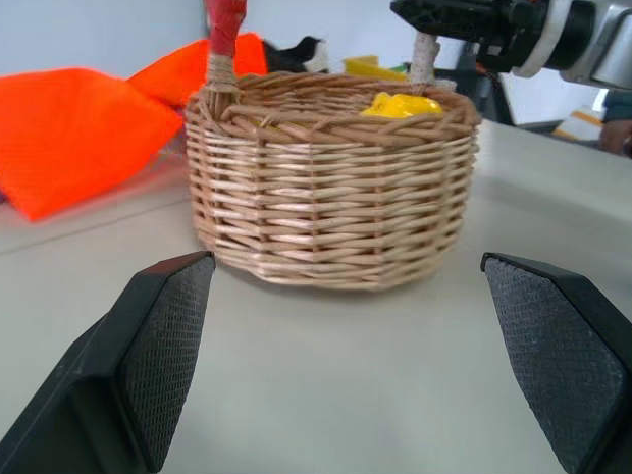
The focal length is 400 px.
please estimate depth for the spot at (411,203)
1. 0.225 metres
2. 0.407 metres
1
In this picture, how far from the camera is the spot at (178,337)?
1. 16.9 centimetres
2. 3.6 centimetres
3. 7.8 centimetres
3
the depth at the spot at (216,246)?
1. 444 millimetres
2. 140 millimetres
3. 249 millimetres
3
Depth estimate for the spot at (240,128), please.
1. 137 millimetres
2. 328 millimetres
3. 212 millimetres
3
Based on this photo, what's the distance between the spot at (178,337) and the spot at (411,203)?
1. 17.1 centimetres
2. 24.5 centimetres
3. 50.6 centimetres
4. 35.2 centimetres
1
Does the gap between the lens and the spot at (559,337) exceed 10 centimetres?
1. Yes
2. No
2
